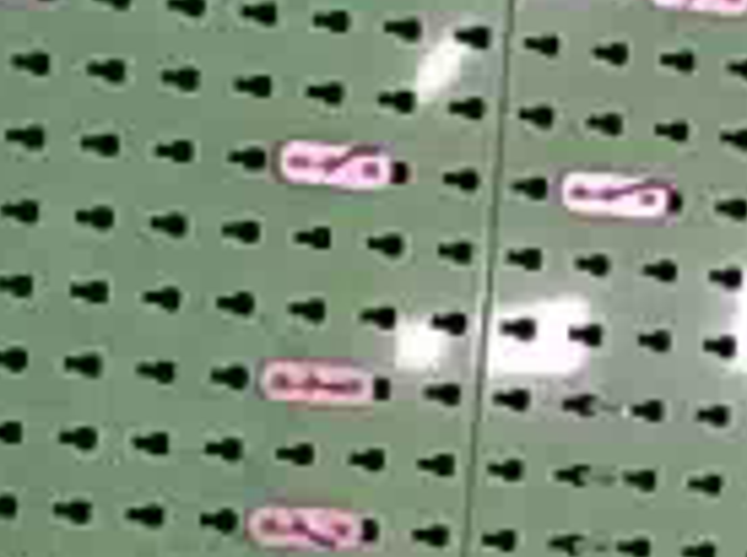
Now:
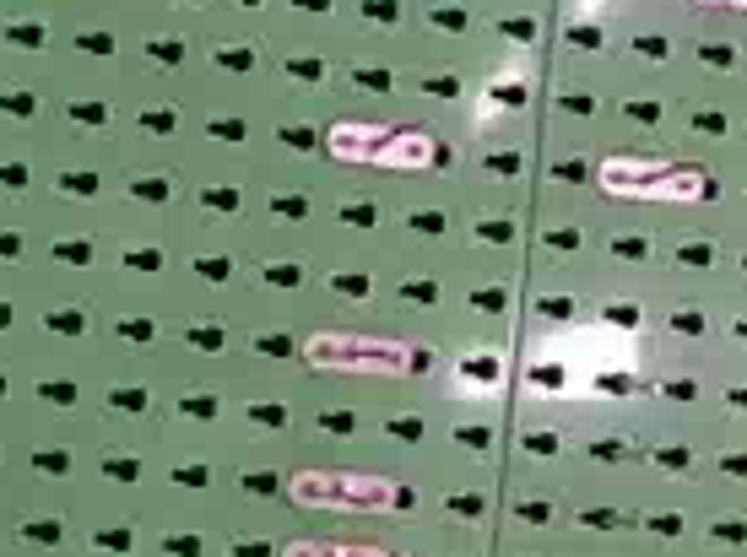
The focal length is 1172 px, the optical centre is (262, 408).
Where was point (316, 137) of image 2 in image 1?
[268, 159]
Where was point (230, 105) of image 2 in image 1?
[176, 126]
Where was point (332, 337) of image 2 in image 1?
[290, 368]
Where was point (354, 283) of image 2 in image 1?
[310, 310]
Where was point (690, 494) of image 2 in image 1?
[658, 516]
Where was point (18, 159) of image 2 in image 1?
out of view
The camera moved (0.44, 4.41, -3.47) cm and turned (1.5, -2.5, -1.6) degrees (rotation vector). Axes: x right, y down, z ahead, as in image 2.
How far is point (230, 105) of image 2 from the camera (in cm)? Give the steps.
Match in image 1: (176, 126)
Lens distortion: small
Corrected for the turn = (176, 126) rotated by (-1.5, 2.5, 1.6) degrees = (235, 157)
Parallax in y = 157 - 105 = 52 px
Pixels from centre = 157 - 408 = -251 px
Depth = (focal length · move down - pixels from centre · move ahead) / parallax = (1172 · 4.41 - (-251) · (-3.47)) / 52 = (5168.52 - 870.97) / 52 = 4297.55 / 52 = 82.6 cm
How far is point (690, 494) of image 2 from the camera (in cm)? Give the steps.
Match in image 1: (658, 516)
Lens distortion: small
Corrected for the turn = (658, 516) rotated by (-1.5, 2.5, 1.6) degrees = (713, 561)
Parallax in y = 561 - 494 = 67 px
Pixels from centre = 561 - 408 = 153 px
Depth = (focal length · move down - pixels from centre · move ahead) / parallax = (1172 · 4.41 - 153 · (-3.47)) / 67 = (5168.52 - (-530.91)) / 67 = 5699.43 / 67 = 85.1 cm
